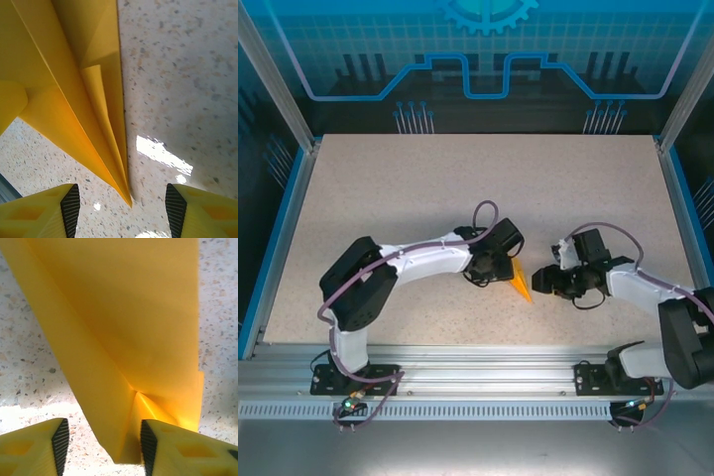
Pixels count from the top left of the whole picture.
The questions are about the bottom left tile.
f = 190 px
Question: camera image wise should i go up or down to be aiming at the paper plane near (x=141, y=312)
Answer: Up in the wrist-cam view.

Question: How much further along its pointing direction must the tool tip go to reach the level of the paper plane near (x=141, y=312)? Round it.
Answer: Something like 4 cm.

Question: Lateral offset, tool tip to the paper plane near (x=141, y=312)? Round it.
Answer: Maybe 2 cm right.

